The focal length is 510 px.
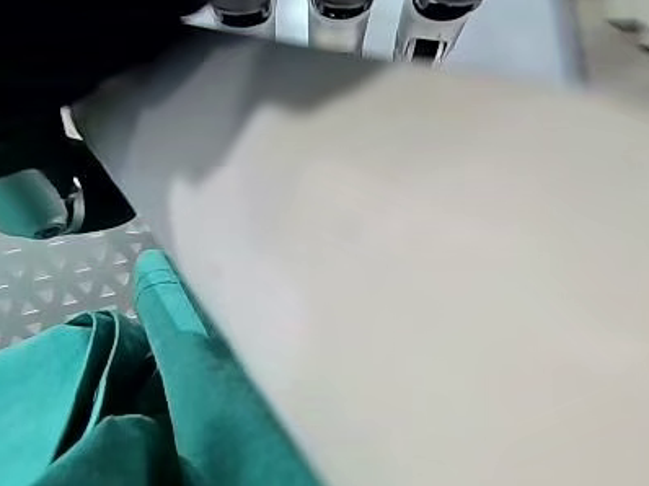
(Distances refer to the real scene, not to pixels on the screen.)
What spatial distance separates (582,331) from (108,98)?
0.084 metres

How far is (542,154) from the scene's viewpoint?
0.207ft

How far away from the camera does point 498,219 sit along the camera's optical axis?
6.3cm

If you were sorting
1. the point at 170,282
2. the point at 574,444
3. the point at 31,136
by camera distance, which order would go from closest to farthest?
the point at 574,444
the point at 31,136
the point at 170,282

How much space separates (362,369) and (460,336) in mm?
14

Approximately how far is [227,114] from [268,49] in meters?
0.012

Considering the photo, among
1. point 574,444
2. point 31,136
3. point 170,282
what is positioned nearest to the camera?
point 574,444

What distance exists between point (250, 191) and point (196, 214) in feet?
0.040

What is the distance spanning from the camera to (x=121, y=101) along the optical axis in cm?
9.2

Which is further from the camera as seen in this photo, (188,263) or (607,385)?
(188,263)

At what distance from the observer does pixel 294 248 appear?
0.072 m

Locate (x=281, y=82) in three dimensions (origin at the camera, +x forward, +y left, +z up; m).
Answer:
(0.081, 0.007, 0.025)

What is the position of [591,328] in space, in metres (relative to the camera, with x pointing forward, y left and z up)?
(0.056, -0.028, -0.009)

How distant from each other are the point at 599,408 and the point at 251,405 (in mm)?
60

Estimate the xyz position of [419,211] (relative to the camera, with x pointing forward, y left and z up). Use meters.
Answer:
(0.067, -0.012, 0.004)

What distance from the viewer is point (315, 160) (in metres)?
0.076

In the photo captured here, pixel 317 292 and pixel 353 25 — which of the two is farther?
pixel 353 25

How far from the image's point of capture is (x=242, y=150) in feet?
0.266

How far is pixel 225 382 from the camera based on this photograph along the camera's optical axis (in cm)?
10.3

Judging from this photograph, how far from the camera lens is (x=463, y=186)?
0.066m

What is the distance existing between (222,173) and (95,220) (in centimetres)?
3.8

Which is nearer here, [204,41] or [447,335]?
[447,335]

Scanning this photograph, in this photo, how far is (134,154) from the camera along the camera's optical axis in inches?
3.67
